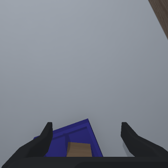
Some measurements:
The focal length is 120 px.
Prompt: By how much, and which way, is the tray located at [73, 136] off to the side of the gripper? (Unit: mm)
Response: 20 mm to the left

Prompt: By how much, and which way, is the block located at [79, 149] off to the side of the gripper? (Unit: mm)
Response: 9 mm to the left

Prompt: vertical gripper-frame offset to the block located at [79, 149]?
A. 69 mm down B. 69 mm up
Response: A

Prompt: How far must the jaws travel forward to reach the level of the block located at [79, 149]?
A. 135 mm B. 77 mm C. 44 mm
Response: C

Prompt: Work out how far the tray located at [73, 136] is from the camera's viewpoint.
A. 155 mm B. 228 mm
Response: B

